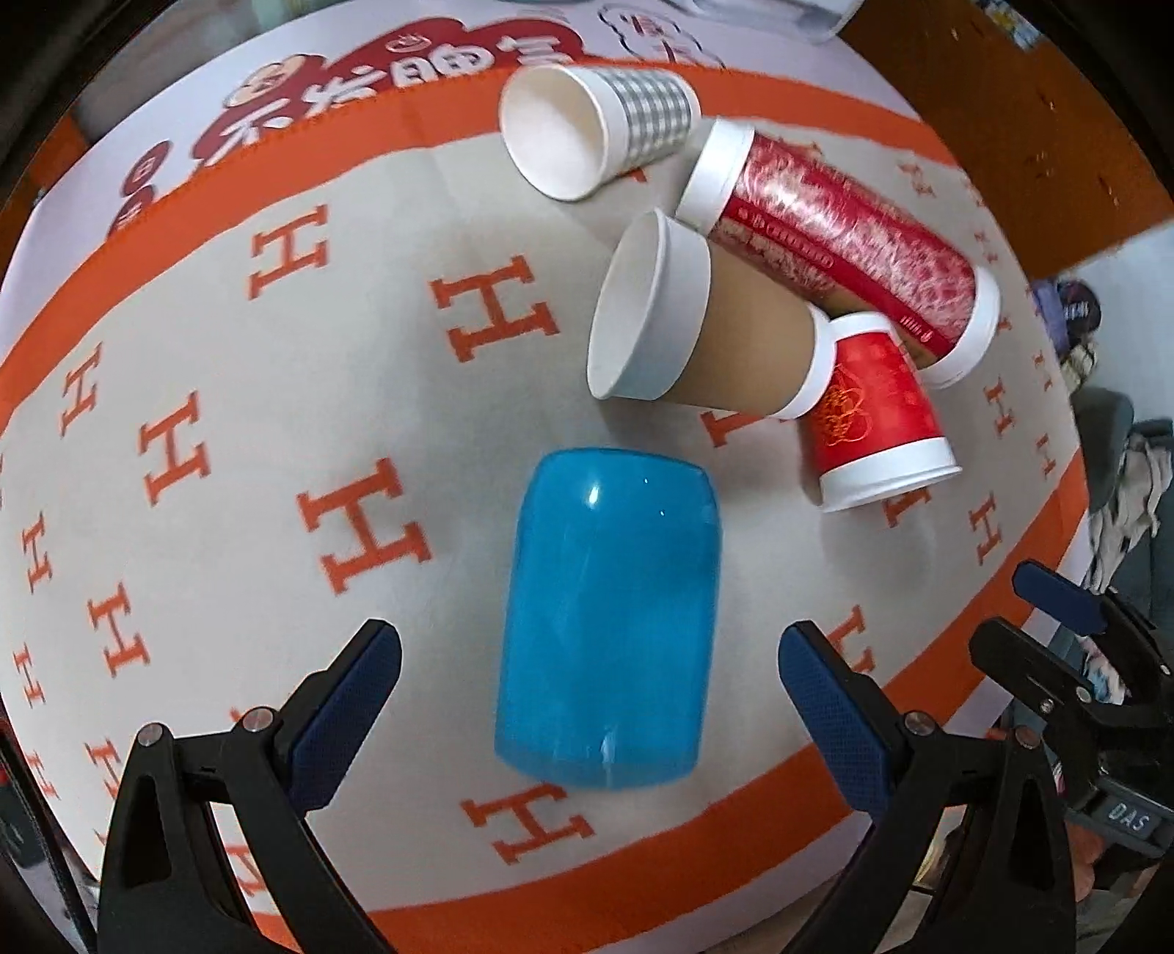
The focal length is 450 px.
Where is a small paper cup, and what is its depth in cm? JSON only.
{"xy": [872, 425], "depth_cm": 16.5}
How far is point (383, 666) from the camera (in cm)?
10.0
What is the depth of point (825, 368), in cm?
16.6
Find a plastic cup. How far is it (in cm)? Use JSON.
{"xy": [613, 624], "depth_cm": 13.9}
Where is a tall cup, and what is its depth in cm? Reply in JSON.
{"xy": [843, 235], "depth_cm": 16.0}
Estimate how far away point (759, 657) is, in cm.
20.8
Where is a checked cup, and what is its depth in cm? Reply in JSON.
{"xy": [594, 132], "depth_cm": 16.1}
